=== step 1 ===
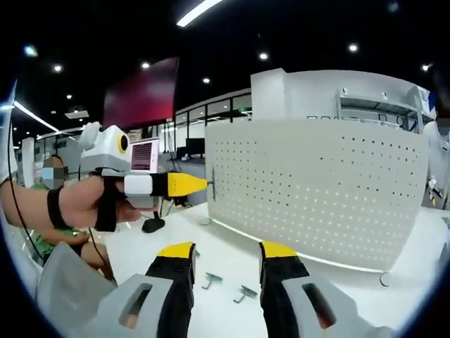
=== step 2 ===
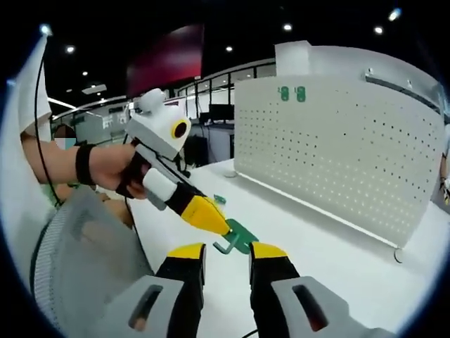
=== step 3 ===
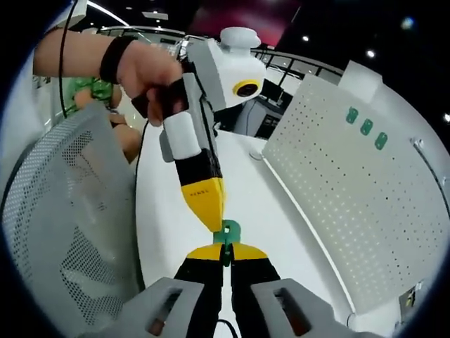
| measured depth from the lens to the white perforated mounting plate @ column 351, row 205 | 26.8 cm |
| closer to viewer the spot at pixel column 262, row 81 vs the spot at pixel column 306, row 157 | The spot at pixel column 262, row 81 |
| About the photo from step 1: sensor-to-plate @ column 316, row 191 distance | 30.6 cm |
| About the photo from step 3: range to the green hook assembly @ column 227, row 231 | 12.8 cm |
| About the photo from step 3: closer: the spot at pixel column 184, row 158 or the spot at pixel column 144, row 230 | The spot at pixel column 184, row 158 |
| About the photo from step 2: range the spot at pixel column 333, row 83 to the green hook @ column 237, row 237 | 38.9 cm |
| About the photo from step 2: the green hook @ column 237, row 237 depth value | 13.8 cm |
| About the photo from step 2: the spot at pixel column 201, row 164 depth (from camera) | 283.9 cm |
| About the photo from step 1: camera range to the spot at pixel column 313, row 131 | 28.8 cm |
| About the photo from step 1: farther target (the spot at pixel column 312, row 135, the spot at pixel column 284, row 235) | The spot at pixel column 284, row 235 |
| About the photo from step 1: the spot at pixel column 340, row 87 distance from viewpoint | 169.5 cm |
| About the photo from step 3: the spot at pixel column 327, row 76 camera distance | 244.8 cm |
